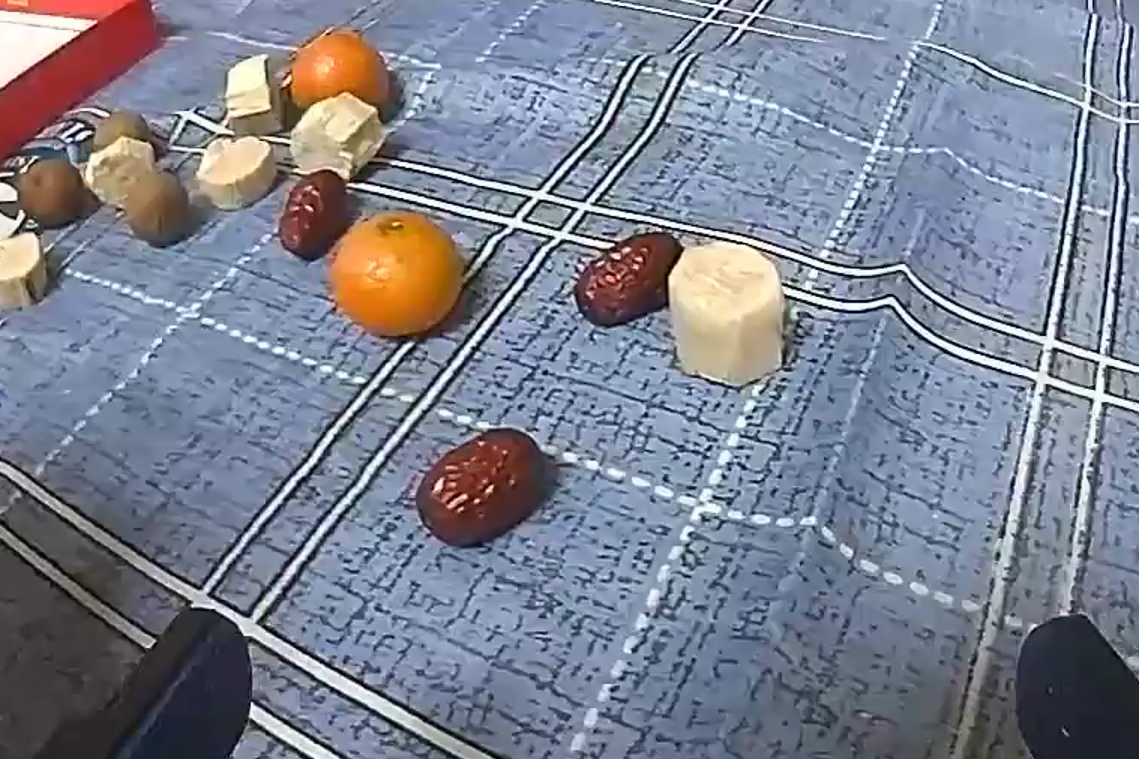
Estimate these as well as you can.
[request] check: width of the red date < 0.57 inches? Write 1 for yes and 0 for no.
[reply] 0
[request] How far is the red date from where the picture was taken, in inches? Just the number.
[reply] 7.2
